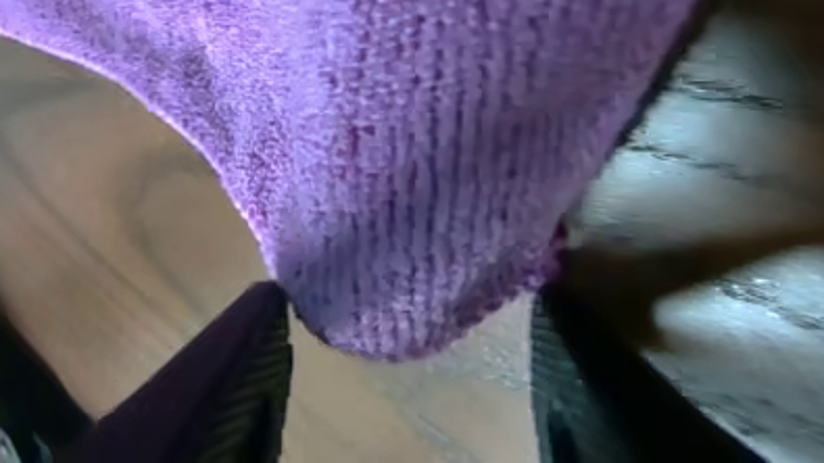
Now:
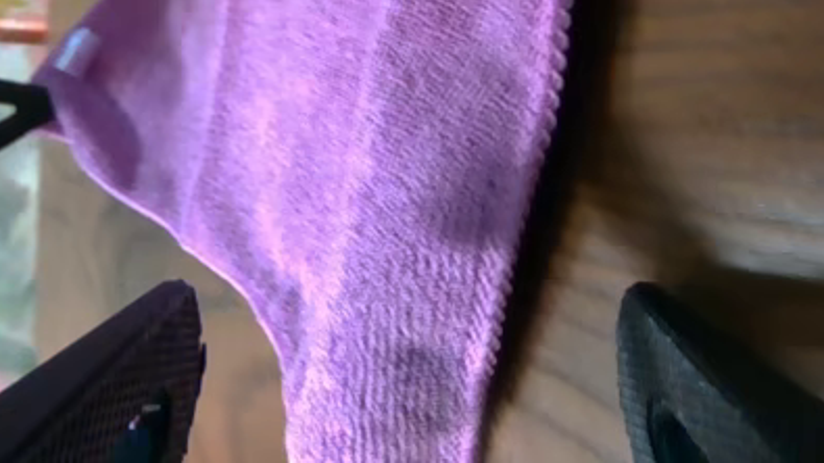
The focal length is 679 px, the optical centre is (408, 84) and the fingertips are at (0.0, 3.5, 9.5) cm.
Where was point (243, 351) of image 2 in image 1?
[120, 144]
